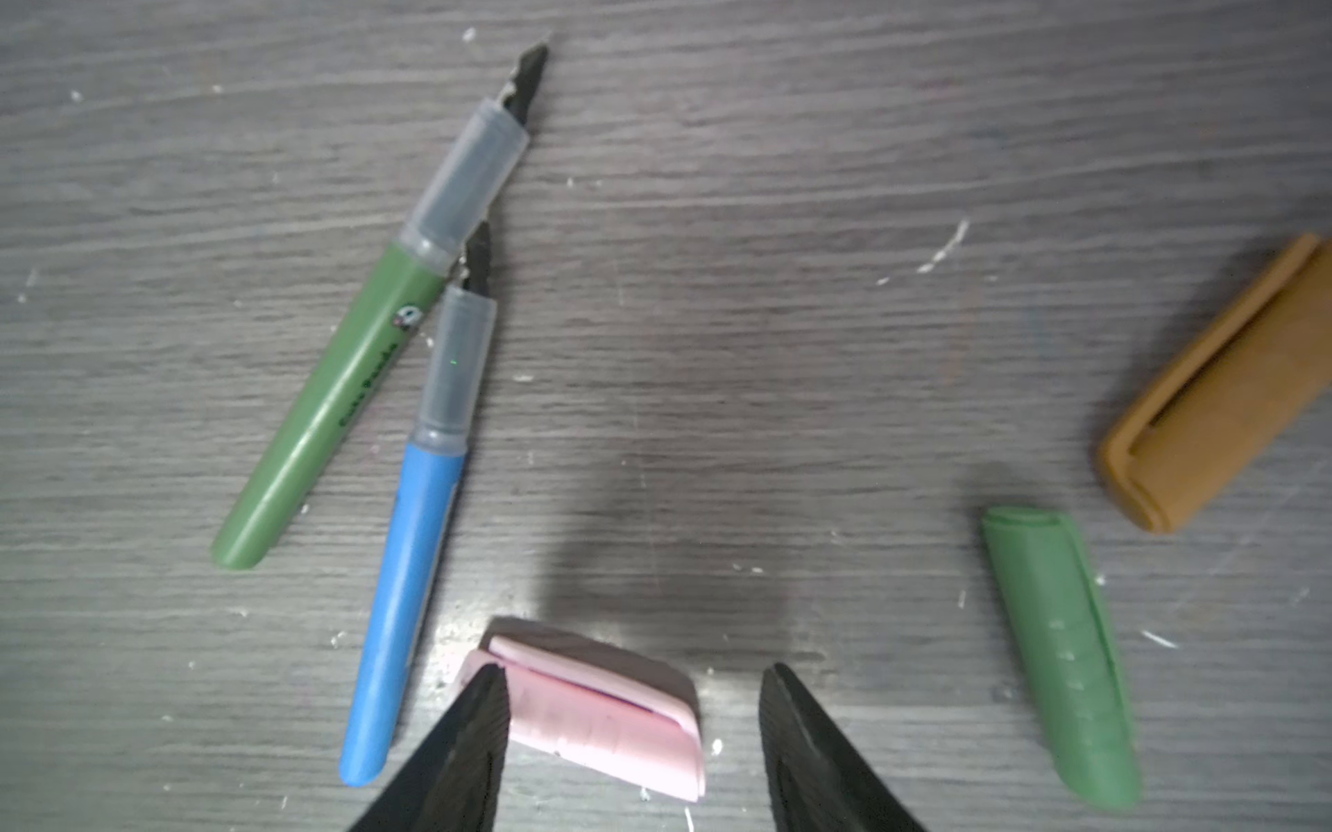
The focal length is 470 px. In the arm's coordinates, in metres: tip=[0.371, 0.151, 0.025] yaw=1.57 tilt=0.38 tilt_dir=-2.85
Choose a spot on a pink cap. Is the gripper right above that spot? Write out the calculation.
Pink cap: pixel (585, 715)
Going straight down, the gripper lands at: (650, 650)
Offset right in the picture ≈ -0.014 m
Offset up in the picture ≈ -0.011 m
Picture right, in the arm's axes = (cos(yaw), sin(yaw)) = (cos(1.57), sin(1.57)) = (0.001, 1.000)
Picture up, in the arm's axes = (-sin(yaw), cos(yaw)) = (-1.000, 0.001)
Move = offset right · picture right + offset up · picture up = -0.014 · (0.001, 1.000) + (-0.011) · (-1.000, 0.001) = (0.011, -0.014) m
Target = tip + move = (0.371, 0.151) + (0.011, -0.014) = (0.382, 0.137) m
Length of the move = √(0.011² + (-0.014)²) = 0.018 m
Lined up (within 0.02 m)? 0.018 < 0.02, so yes
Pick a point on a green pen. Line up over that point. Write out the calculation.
Green pen: pixel (404, 287)
Going straight down, the gripper lands at: (650, 650)
Offset right in the picture ≈ -0.048 m
Offset up in the picture ≈ 0.075 m
Picture right, in the arm's axes = (cos(yaw), sin(yaw)) = (cos(1.57), sin(1.57)) = (0.001, 1.000)
Picture up, in the arm's axes = (-sin(yaw), cos(yaw)) = (-1.000, 0.001)
Move = offset right · picture right + offset up · picture up = -0.048 · (0.001, 1.000) + 0.075 · (-1.000, 0.001) = (-0.075, -0.048) m
Target = tip + move = (0.371, 0.151) + (-0.075, -0.048) = (0.296, 0.103) m
Length of the move = √((-0.075)² + (-0.048)²) = 0.089 m
Already lined up (within 0.02 m)? 0.089 ≥ 0.02, so no
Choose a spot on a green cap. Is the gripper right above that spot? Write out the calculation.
Green cap: pixel (1038, 552)
Going straight down, the gripper lands at: (650, 650)
Offset right in the picture ≈ 0.074 m
Offset up in the picture ≈ 0.029 m
Picture right, in the arm's axes = (cos(yaw), sin(yaw)) = (cos(1.57), sin(1.57)) = (0.001, 1.000)
Picture up, in the arm's axes = (-sin(yaw), cos(yaw)) = (-1.000, 0.001)
Move = offset right · picture right + offset up · picture up = 0.074 · (0.001, 1.000) + 0.029 · (-1.000, 0.001) = (-0.029, 0.074) m
Target = tip + move = (0.371, 0.151) + (-0.029, 0.074) = (0.342, 0.225) m
Length of the move = √((-0.029)² + 0.074²) = 0.079 m
Lined up (within 0.02 m)? 0.079 ≥ 0.02, so no
